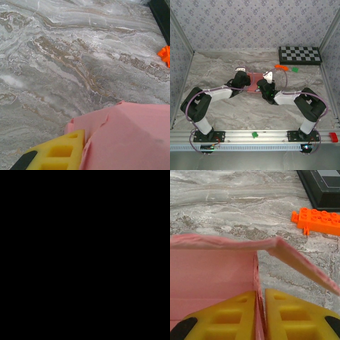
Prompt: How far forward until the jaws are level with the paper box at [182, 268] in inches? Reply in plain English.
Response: Something like 1.1 inches.

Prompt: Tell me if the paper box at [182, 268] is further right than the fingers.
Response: No.

